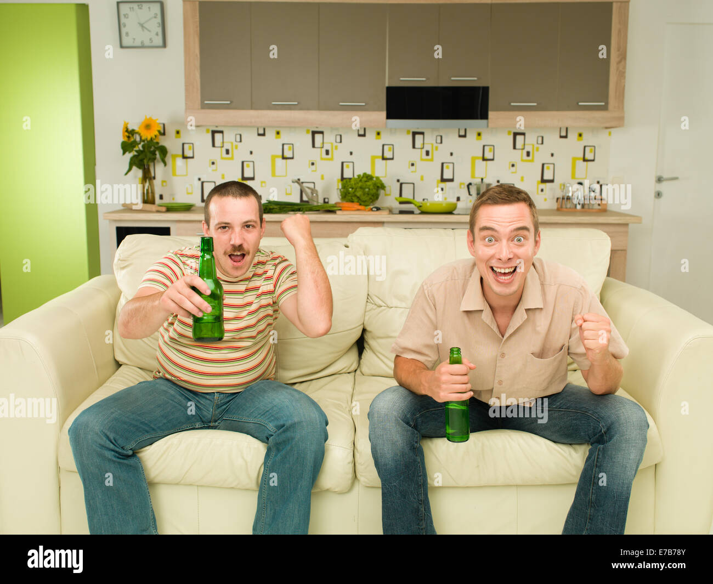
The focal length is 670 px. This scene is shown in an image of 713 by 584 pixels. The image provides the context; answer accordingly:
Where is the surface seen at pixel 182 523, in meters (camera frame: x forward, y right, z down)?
(1.80, -0.47, 0.63)

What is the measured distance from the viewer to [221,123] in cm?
434

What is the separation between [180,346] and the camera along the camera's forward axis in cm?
187

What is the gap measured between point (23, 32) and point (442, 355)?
166 inches

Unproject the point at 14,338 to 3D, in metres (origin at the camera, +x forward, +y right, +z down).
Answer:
(1.78, -0.92, 0.12)

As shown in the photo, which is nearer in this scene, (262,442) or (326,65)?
(262,442)

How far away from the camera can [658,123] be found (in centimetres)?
459

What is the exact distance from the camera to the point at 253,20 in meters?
4.25

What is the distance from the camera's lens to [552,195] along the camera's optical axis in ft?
15.5

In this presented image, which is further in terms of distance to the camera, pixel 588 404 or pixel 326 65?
pixel 326 65

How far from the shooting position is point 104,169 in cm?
470

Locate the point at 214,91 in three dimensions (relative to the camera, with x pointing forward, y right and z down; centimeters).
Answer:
(431, -92, -130)

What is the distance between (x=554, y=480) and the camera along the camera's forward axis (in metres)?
1.79

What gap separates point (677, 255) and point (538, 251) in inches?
114

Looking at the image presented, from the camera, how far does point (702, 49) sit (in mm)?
4480

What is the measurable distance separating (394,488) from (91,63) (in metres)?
4.26

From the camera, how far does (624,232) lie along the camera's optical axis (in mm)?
4070

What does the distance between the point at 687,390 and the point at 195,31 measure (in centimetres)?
365

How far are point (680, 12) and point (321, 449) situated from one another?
13.9 ft

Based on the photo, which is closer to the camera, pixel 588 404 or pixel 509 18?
pixel 588 404

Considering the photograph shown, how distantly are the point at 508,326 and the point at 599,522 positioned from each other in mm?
525
